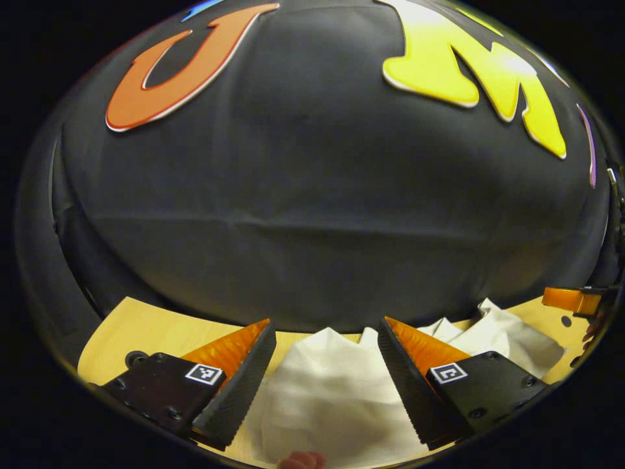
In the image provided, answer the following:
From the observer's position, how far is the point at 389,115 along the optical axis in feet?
0.487

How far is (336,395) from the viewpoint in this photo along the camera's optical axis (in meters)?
0.156

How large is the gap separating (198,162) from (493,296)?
0.468 meters

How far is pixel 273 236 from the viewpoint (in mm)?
203

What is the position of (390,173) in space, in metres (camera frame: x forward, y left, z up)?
(0.170, -0.069, 0.063)

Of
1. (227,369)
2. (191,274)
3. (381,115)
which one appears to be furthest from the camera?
(191,274)

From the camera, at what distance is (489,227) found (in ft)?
0.594

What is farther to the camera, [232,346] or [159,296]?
[159,296]

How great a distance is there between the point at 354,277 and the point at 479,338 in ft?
0.786

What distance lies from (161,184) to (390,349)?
0.280 m

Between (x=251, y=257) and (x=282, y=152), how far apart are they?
0.125m

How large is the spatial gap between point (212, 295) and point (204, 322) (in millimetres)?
55

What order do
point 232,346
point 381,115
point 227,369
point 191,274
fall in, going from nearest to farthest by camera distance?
point 227,369
point 232,346
point 381,115
point 191,274

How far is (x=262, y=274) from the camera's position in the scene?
0.733 feet

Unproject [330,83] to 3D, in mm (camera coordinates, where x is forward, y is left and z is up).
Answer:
(142, -12, 156)

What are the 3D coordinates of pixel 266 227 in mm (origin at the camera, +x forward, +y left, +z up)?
(200, 45, 8)

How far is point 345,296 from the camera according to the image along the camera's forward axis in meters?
0.231

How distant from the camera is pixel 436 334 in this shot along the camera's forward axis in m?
0.224

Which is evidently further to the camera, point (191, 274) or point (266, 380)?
point (191, 274)

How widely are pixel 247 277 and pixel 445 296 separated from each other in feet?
0.841

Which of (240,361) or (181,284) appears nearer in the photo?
(240,361)

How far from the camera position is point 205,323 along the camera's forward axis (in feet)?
0.802

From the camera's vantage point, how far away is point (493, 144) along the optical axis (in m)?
0.140
